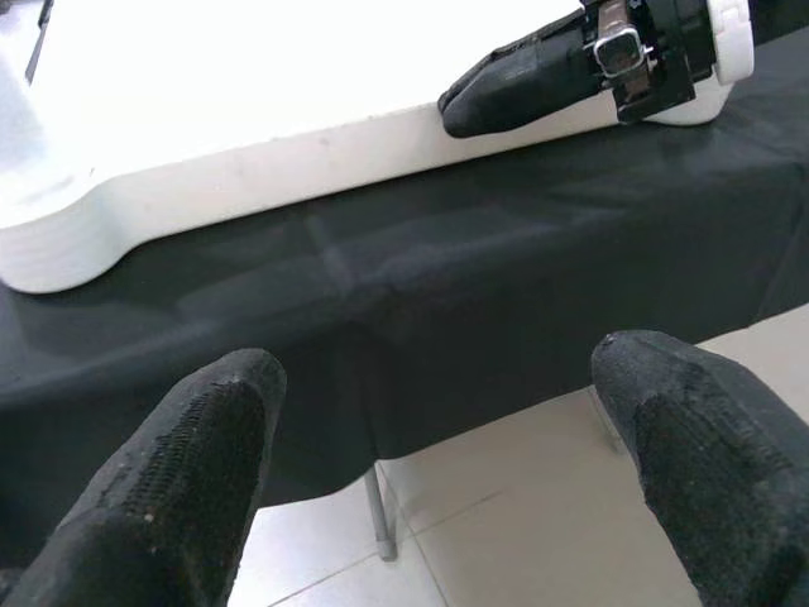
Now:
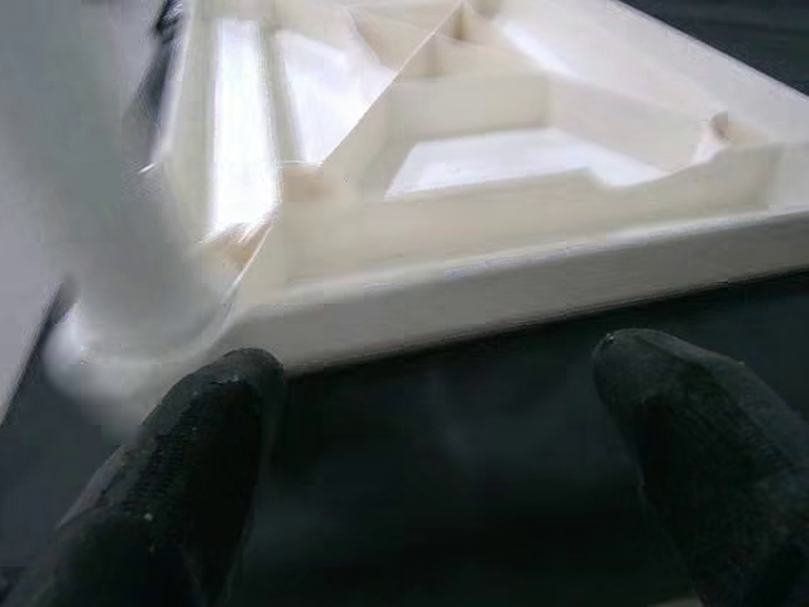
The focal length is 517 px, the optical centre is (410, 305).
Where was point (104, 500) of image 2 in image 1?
on the gripper
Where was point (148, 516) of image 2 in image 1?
on the gripper
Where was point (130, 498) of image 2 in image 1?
on the gripper
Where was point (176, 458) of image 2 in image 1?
on the gripper
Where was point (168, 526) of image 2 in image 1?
on the gripper
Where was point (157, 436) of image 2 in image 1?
on the gripper
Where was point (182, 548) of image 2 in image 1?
on the gripper
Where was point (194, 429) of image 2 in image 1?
on the gripper
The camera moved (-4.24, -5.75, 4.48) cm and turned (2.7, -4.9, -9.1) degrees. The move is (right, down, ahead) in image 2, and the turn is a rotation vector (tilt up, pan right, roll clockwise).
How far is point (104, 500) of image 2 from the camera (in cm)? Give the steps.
In image 1: it moves with the camera, so can't triangulate
Depth ≈ 5.9 cm
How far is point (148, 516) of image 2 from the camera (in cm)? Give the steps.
In image 1: it moves with the camera, so can't triangulate
Depth ≈ 5.9 cm
